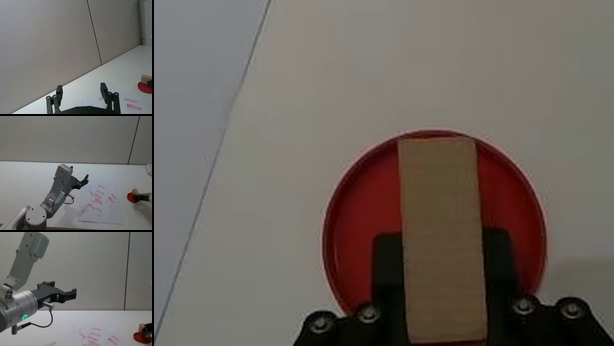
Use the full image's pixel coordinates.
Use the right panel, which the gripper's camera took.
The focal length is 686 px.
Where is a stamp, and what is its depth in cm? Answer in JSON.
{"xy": [441, 240], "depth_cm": 15.7}
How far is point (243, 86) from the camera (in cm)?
22.8
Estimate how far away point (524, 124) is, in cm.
22.1
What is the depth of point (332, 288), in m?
0.196
